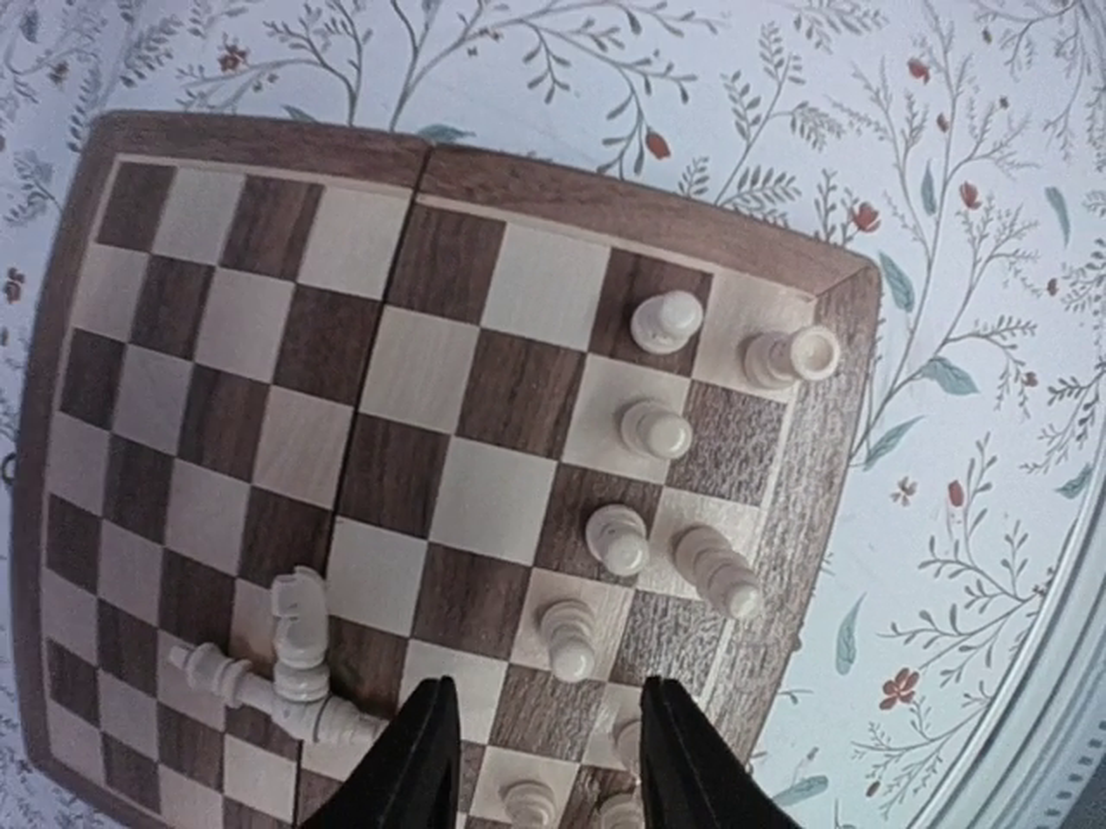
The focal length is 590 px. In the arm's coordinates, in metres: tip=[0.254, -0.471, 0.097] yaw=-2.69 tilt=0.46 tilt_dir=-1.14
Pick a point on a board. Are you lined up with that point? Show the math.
Board: pixel (448, 346)
Going straight down, the gripper lands at: (549, 593)
Offset right in the picture: about -0.027 m
Offset up in the picture: about 0.069 m
Picture right, in the arm's axes = (cos(yaw), sin(yaw)) = (cos(-2.69), sin(-2.69)) = (-0.900, -0.436)
Picture up, in the arm's axes = (-sin(yaw), cos(yaw)) = (0.436, -0.900)
Move = offset right * picture right + offset up * picture up = -0.027 * (-0.900, -0.436) + 0.069 * (0.436, -0.900) = (0.054, -0.050) m
Goal = tip + move = (0.254, -0.471) + (0.054, -0.050) = (0.308, -0.521) m
Distance to move = sqrt(0.054^2 + (-0.050)^2) = 0.074 m
Lined up (within 0.02 m)? 0.074 >= 0.02, so no
